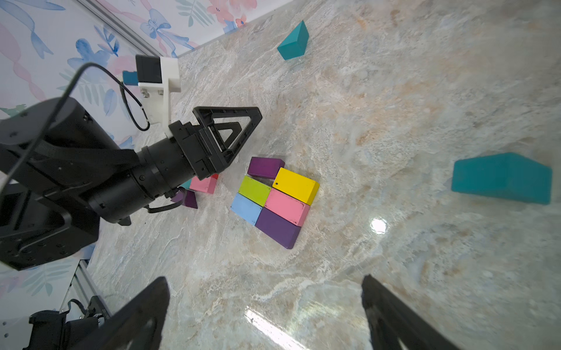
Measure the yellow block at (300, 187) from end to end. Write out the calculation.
Physical span ≈ 6.3 cm
Opposite edges: (276, 176), (315, 194)
Apparent span = √((315 − 276)² + (194 − 176)²) = 43 px
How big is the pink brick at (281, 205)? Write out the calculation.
Physical span ≈ 6.2 cm
Opposite edges: (267, 198), (305, 217)
Apparent span = √((305 − 267)² + (217 − 198)²) = 42 px
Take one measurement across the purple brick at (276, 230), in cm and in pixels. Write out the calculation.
Physical span ≈ 2.9 cm
Opposite edges: (272, 238), (283, 218)
Apparent span = √((283 − 272)² + (238 − 218)²) = 23 px
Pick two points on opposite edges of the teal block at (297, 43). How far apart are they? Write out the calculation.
Physical span ≈ 3.6 cm
Opposite edges: (288, 35), (304, 50)
Apparent span = √((304 − 288)² + (50 − 35)²) = 22 px
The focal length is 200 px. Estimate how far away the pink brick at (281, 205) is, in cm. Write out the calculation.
Depth = focal length × physical span ÷ apparent span = 200 × 6.2 ÷ 42 = 29.5 cm
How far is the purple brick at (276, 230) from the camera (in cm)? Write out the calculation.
Depth = focal length × physical span ÷ apparent span = 200 × 2.9 ÷ 23 = 25.2 cm
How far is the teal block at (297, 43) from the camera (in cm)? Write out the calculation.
Depth = focal length × physical span ÷ apparent span = 200 × 3.6 ÷ 22 = 32.7 cm
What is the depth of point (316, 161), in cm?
28.1
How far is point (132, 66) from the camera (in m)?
0.712
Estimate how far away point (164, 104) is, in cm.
23.2
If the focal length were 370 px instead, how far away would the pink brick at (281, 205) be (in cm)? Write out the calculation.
Depth = focal length × physical span ÷ apparent span = 370 × 6.2 ÷ 42 = 54.6 cm
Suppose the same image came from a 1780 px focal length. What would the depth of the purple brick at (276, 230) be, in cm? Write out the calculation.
Depth = focal length × physical span ÷ apparent span = 1780 × 2.9 ÷ 23 = 224.4 cm
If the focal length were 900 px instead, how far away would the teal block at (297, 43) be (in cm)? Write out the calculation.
Depth = focal length × physical span ÷ apparent span = 900 × 3.6 ÷ 22 = 147.3 cm
